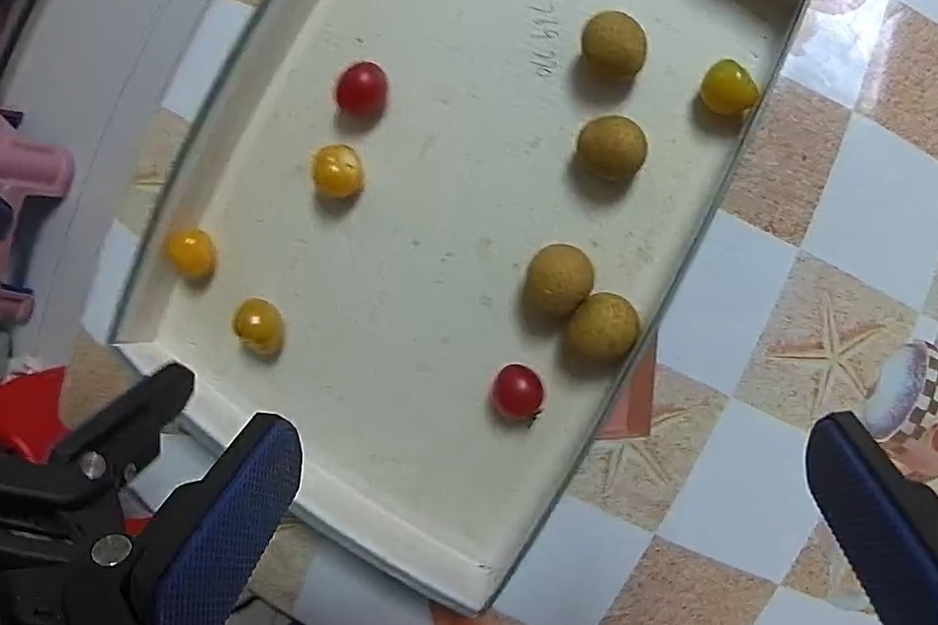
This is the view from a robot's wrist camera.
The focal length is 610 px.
To crop away whatever lies beyond the tan round fruit located at 558,279, on the side opposite the red cherry tomato located at 361,84, which edge of the image would you trim, right or left?
(a) right (b) left
a
Which way do you tap the red cherry tomato located at 361,84, right or left in this view, to close the gap between it and the tan round fruit located at 558,279?
(a) right (b) left
a
